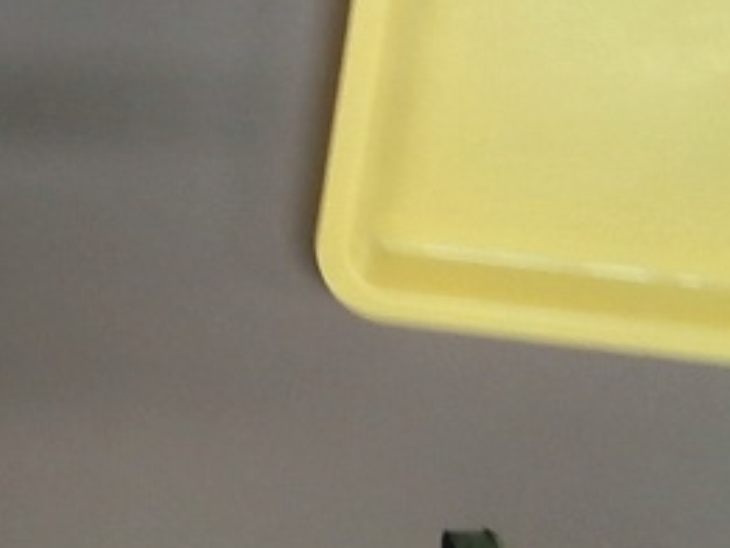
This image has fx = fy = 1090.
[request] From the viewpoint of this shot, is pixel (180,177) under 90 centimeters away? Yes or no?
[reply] yes
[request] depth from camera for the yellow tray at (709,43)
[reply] around 48.5 centimeters
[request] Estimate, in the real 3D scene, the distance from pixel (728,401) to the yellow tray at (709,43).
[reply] around 18.3 centimeters
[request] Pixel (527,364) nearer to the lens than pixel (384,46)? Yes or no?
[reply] no
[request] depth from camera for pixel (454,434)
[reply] around 56.9 centimeters
